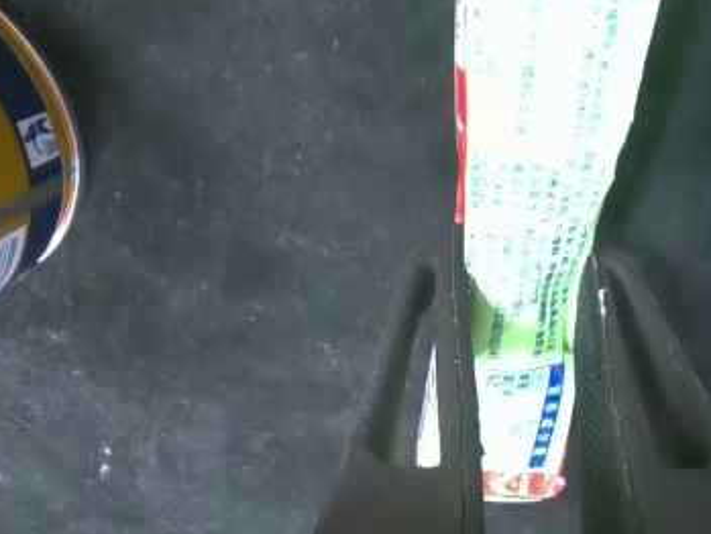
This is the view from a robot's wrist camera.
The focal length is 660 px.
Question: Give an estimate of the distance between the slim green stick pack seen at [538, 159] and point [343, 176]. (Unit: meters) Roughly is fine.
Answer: 0.04 m

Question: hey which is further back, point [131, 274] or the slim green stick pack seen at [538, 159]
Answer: point [131, 274]

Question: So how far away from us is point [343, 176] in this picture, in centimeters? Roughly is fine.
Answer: 12 cm

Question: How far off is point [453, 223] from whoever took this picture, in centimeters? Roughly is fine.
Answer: 12 cm

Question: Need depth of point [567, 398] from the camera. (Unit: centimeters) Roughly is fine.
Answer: 13 cm

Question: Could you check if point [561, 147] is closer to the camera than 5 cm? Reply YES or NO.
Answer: NO

